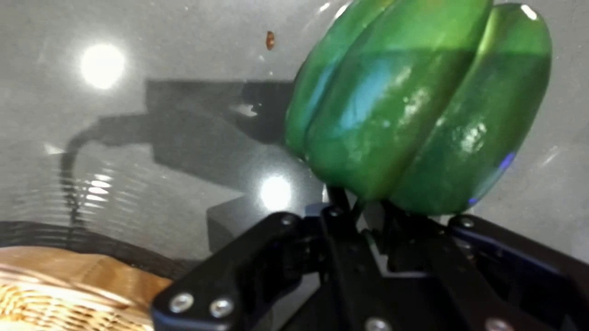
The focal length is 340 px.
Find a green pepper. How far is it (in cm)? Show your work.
Position in the image: (407, 134)
Endpoints: (329, 76), (531, 123)
Apparent size = √((531 - 329)² + (123 - 76)²) = 207 px
True size ≈ 6.2 cm
Distance = focal length × true size / apparent size = 340 × 6.2 / 207 = 10.2 cm
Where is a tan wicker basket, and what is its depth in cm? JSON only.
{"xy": [70, 291], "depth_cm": 13.3}
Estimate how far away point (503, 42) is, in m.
0.091
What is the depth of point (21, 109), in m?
0.164
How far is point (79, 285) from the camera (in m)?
0.137
